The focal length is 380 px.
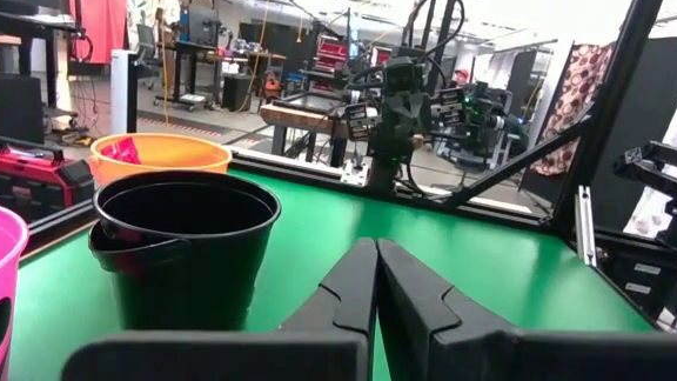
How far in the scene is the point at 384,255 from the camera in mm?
91

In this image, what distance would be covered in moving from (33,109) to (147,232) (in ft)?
12.11

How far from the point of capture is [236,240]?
278mm

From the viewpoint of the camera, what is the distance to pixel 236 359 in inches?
1.36

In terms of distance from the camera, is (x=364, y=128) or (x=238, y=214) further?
(x=364, y=128)

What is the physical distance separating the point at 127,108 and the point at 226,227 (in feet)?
9.27

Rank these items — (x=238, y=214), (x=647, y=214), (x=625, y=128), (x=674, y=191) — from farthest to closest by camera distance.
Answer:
(x=625, y=128)
(x=647, y=214)
(x=674, y=191)
(x=238, y=214)

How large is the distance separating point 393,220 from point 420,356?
0.61 metres

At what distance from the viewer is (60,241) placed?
1.427ft

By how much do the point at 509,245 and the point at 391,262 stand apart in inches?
25.03

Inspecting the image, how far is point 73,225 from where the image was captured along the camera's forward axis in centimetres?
46.7

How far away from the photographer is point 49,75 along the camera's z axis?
379.6 cm

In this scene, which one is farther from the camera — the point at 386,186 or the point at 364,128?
the point at 386,186

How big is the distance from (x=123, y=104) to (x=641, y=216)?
3.83m

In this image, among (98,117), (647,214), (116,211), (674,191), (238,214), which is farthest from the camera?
(98,117)

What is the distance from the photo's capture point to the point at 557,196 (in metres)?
0.73

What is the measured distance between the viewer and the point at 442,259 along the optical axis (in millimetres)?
556

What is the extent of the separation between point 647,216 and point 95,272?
130.53 inches

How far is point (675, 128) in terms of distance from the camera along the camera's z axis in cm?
251.8

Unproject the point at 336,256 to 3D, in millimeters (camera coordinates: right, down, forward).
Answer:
(-2, 89, 512)

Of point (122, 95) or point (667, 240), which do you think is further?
point (122, 95)

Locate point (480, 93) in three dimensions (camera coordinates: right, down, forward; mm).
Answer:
(670, -458, 1784)

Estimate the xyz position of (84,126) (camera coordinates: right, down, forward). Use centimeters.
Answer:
(-253.0, -63.7, 379.6)
